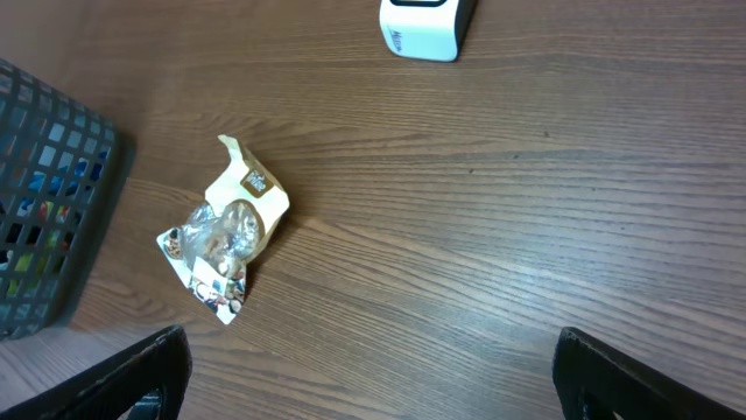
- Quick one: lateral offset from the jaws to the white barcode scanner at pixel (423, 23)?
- 54 millimeters to the right
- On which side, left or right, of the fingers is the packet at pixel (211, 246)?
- left
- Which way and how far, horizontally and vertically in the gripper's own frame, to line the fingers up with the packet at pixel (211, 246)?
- 195 millimeters to the left / 162 millimeters down
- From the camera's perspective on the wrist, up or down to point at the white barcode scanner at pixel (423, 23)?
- up
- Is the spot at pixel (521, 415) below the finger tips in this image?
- yes
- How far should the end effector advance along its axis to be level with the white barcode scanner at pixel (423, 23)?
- 369 millimeters
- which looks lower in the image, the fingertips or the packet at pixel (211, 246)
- the fingertips
